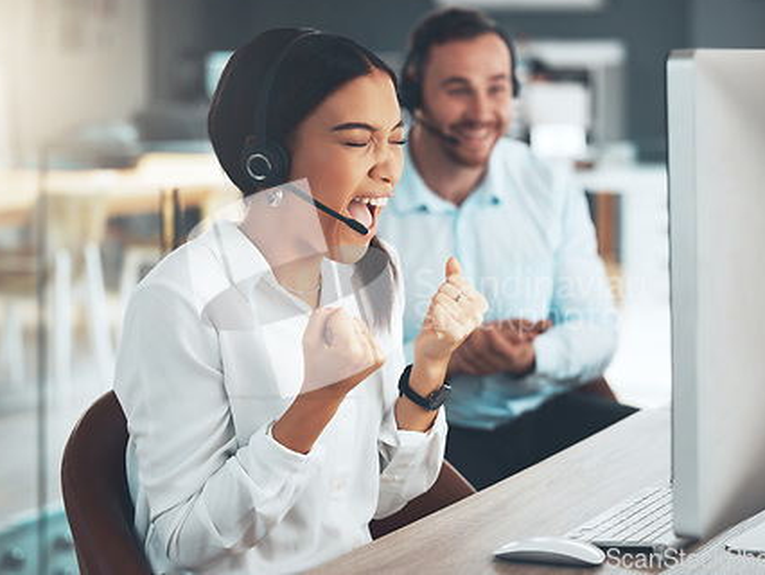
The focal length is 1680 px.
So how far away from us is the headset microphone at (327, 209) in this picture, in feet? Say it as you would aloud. six feet
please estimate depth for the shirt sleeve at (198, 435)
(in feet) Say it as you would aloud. five feet
